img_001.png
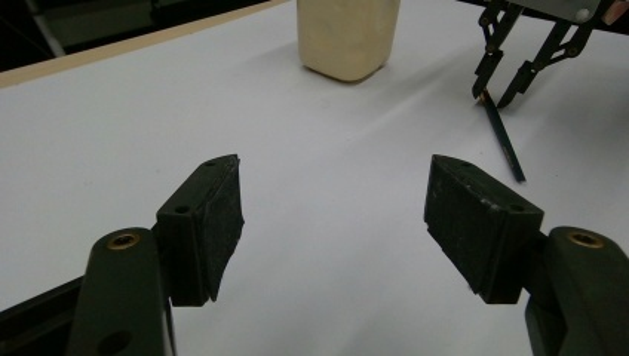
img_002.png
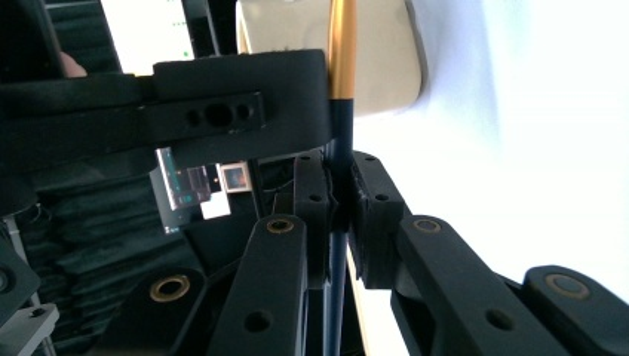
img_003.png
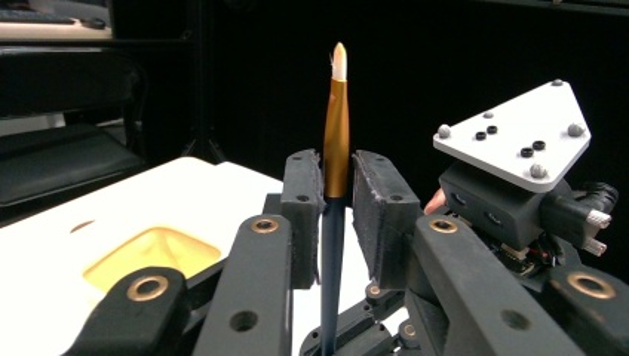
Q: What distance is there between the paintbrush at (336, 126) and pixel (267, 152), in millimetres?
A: 1303
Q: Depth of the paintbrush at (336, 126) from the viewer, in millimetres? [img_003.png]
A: 99
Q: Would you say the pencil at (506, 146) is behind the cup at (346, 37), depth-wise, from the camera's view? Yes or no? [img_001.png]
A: no
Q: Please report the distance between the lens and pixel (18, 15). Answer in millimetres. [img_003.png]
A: 1124
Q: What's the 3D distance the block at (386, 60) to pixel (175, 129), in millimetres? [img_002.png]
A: 163
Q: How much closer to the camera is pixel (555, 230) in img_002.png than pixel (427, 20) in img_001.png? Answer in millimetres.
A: 330
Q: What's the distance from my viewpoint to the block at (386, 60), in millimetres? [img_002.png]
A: 198
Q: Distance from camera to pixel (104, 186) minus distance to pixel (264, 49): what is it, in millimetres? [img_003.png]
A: -286
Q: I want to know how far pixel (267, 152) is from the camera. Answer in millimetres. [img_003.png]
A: 1382
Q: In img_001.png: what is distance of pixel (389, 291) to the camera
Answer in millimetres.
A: 171
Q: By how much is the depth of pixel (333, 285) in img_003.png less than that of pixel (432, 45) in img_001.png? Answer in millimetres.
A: 295
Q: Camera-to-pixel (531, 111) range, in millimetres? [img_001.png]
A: 298
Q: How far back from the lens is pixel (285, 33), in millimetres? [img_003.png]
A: 1165
